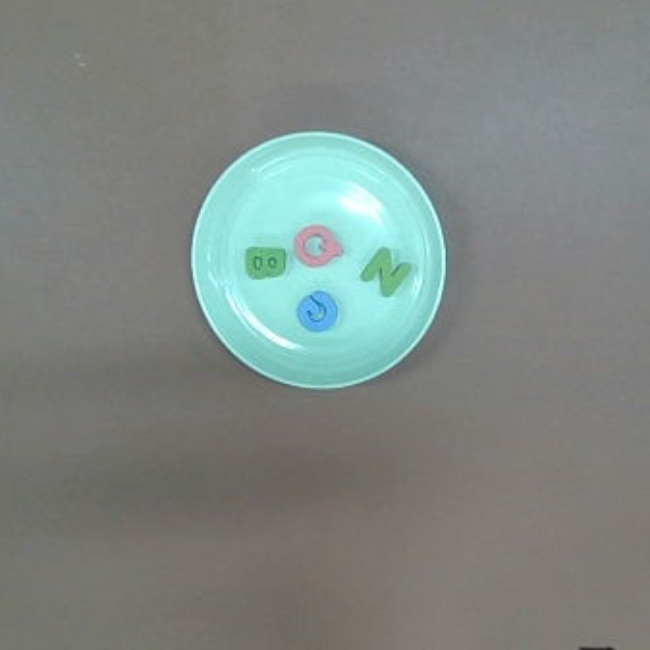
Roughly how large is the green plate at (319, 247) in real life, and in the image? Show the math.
Real size: about 19.8 cm
Edges: (319, 134), (319, 388)
Apparent size = 388 - 134 = 254 px
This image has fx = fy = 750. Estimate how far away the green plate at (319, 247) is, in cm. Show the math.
Depth = focal length * real size / apparent size = 750 * 19.8 / 254 = 58.5 cm
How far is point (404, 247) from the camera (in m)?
0.60
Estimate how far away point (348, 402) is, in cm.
63.2
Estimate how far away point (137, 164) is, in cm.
59.2
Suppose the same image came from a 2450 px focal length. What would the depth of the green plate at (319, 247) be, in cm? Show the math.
Depth = focal length * real size / apparent size = 2450 * 19.8 / 254 = 191.0 cm
